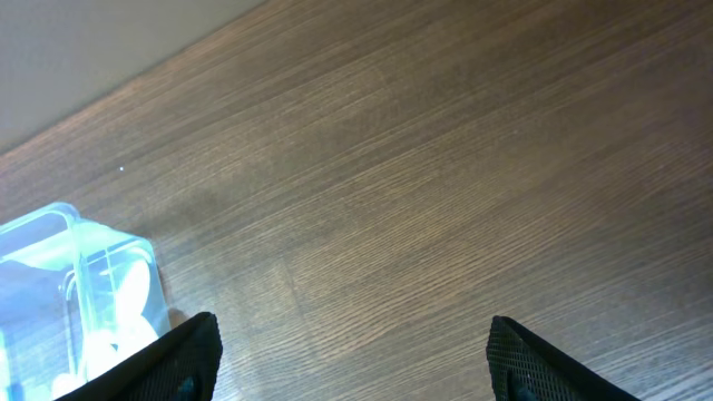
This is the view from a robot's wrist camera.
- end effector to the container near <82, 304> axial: 0.127 meters
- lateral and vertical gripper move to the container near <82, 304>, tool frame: Left by 0.193 meters, then down by 0.103 meters
